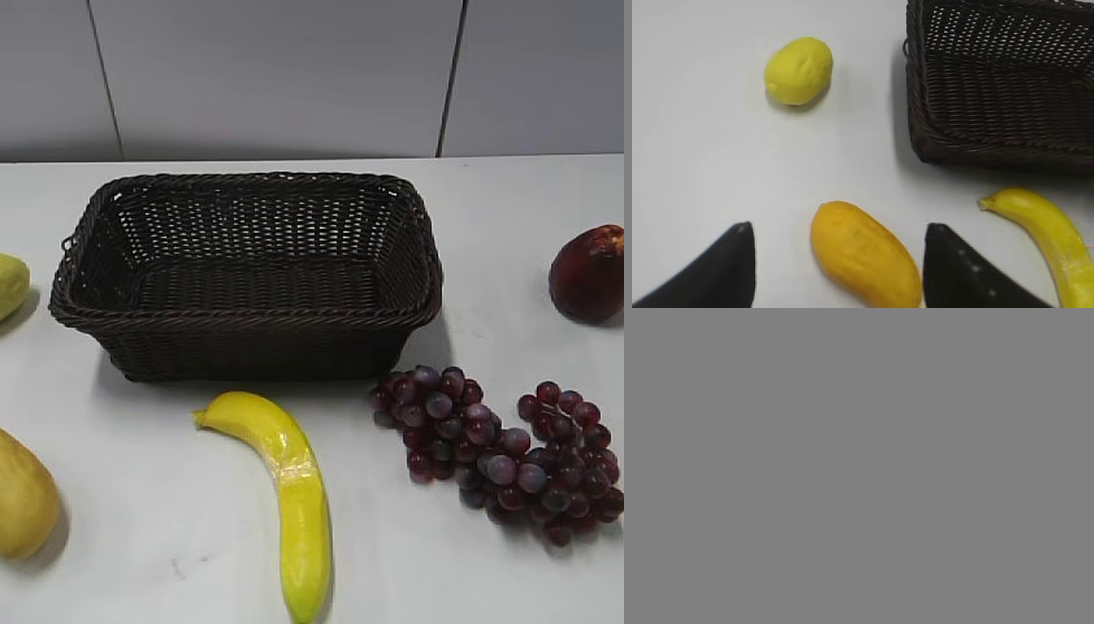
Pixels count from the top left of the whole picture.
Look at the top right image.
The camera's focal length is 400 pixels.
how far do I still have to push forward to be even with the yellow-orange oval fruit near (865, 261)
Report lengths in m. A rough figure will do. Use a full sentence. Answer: The axial distance from the jaws to the yellow-orange oval fruit near (865, 261) is 0.18 m.
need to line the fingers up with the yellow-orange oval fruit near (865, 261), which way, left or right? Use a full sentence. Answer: The side of the gripper that the yellow-orange oval fruit near (865, 261) is on is the right.
